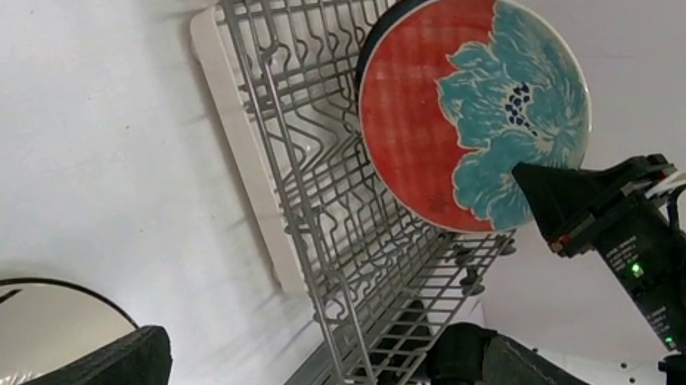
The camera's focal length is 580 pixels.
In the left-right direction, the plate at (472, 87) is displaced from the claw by 11.7 cm right.
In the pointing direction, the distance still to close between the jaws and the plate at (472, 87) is 38.8 cm.
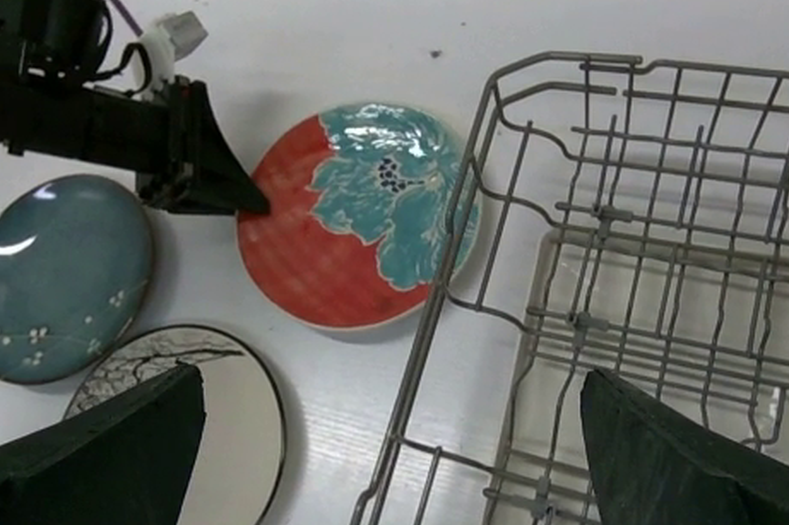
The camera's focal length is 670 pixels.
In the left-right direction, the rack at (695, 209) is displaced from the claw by 20.4 cm right.
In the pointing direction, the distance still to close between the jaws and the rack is 27.6 cm.
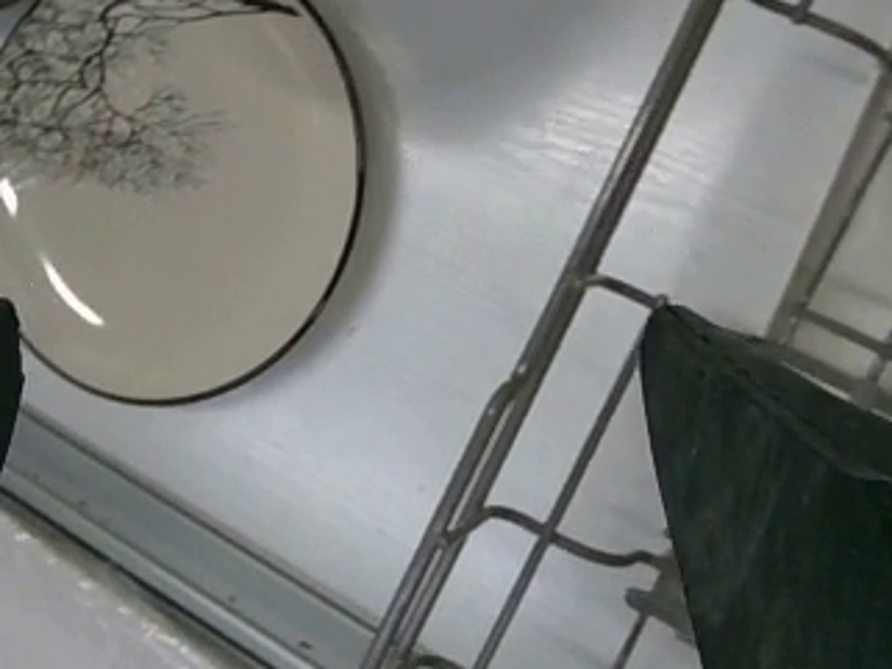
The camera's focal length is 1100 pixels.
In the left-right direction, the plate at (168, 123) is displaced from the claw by 9.1 cm left.
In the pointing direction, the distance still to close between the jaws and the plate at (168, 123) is 27.3 cm.
